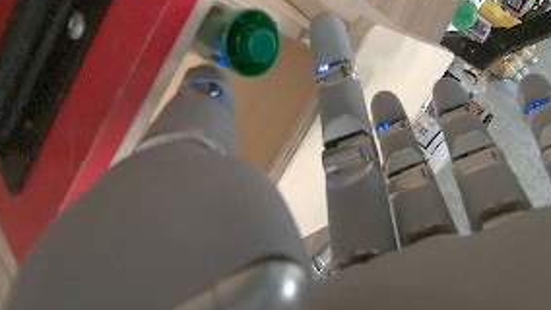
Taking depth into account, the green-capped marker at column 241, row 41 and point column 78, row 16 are 6.0 cm apart.
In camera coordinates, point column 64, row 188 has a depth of 15.0 cm.
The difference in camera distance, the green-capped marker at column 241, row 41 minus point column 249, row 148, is -12.9 cm.
